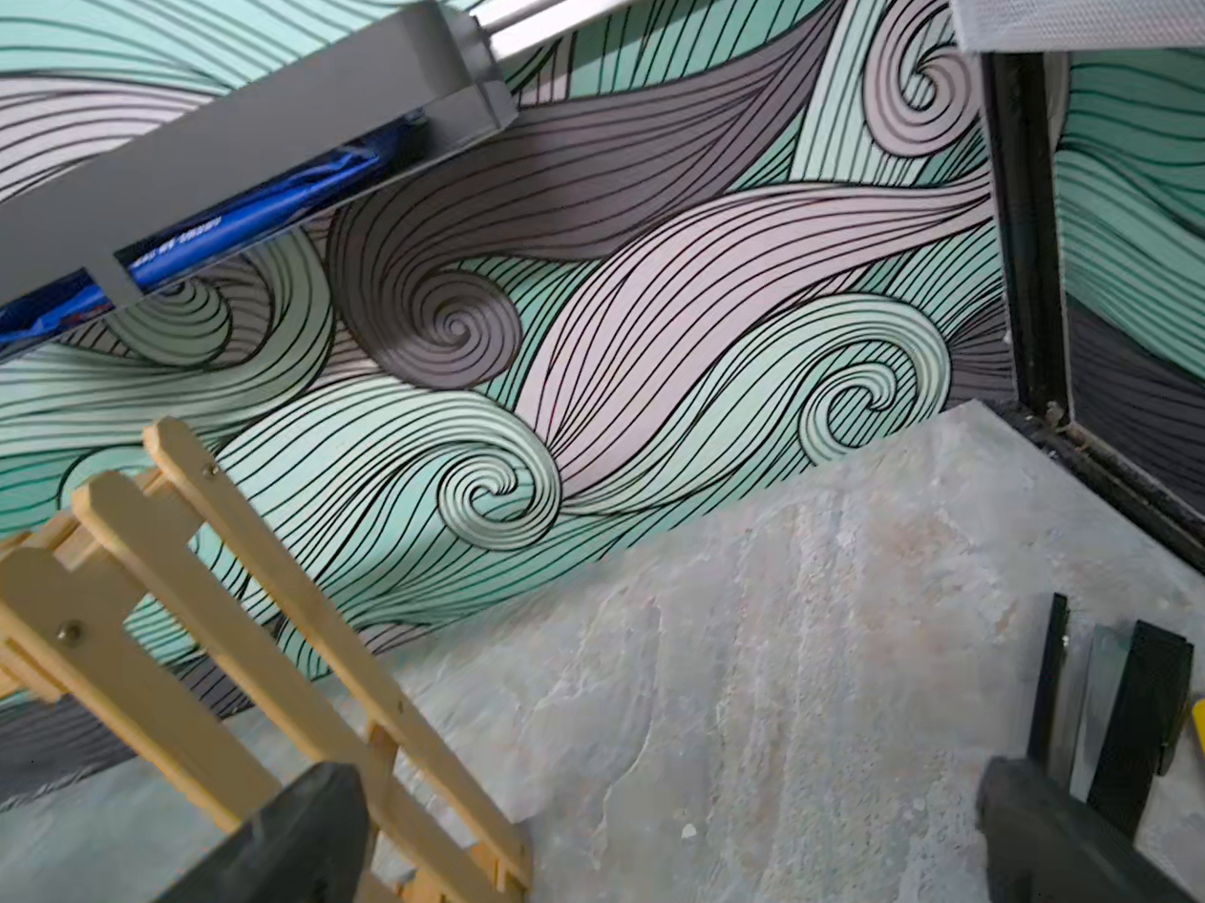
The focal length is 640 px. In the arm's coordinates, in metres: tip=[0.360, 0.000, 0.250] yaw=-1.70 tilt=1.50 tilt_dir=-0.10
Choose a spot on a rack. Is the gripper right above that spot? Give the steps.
Rack: at (72, 635)
Where the gripper would land: below the picture
Gap right in the picture ≈ -0.164 m
Gap up in the picture ≈ 0.065 m
Picture right, in the arm's axes = (cos(yaw), sin(yaw)) = (cos(-1.70), sin(-1.70)) = (-0.129, -0.992)
Picture up, in the arm's axes = (-sin(yaw), cos(yaw)) = (0.992, -0.129)
Move = gap right · picture right + gap up · picture up = -0.164 · (-0.129, -0.992) + 0.065 · (0.992, -0.129) = (0.086, 0.154) m
New position = tip + move = (0.360, 0.000) + (0.086, 0.154) = (0.446, 0.154) m
Distance to move = √(0.086² + 0.154²) = 0.176 m
Lined up (within 0.02 m)? 0.176 ≥ 0.02, so no
